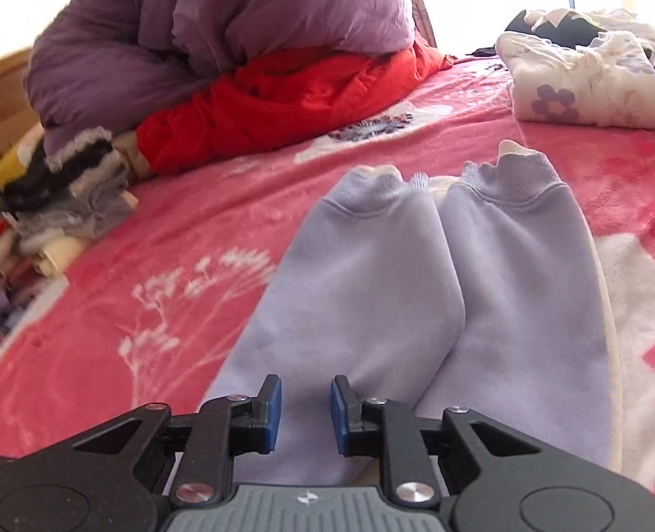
Find the depth of pixel (321, 390). (in centimetres) Round it.
Answer:
It's 16 centimetres away.
Camera-to-pixel (326, 321) range in centimetres? Round it.
Answer:
About 20 centimetres from the camera.
Which has the lower depth value, pixel (381, 190) or pixel (62, 249)?
Answer:
That's pixel (381, 190).
Is it the case that pixel (482, 72) lies farther from the camera than pixel (345, 216)?
Answer:
yes
Is distance camera to pixel (35, 364) smaller than 10 centimetres?
Answer:
no
Please give distance of pixel (345, 216) from pixel (62, 249). (in centimetres) Round it.
Answer:
I'd say 41 centimetres.
